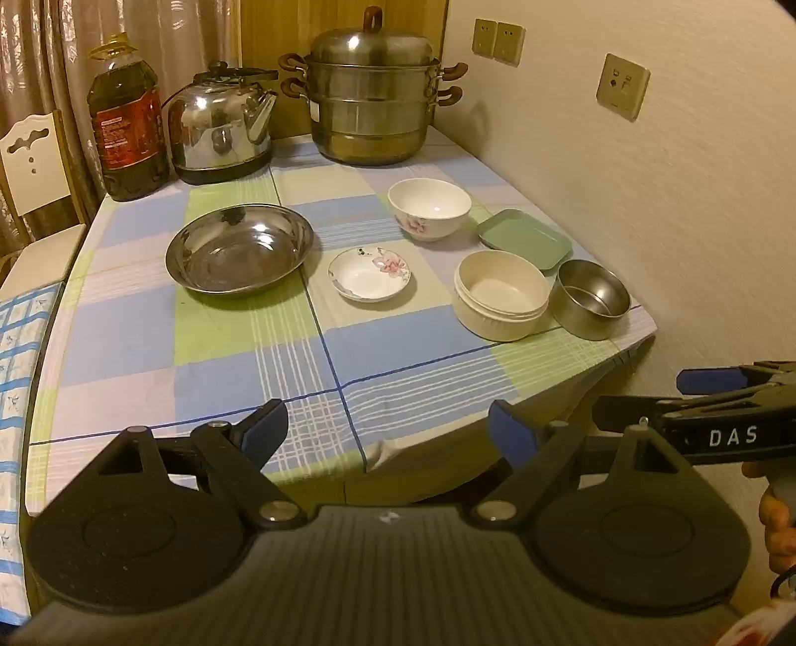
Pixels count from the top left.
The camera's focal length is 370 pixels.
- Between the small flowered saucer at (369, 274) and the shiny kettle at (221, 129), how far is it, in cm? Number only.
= 44.9
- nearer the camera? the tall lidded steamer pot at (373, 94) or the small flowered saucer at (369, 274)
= small flowered saucer
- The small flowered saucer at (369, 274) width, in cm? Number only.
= 10.5
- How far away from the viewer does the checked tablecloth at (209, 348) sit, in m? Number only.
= 0.395
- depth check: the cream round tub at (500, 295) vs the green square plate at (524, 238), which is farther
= green square plate
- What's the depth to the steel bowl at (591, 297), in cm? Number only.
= 49.2
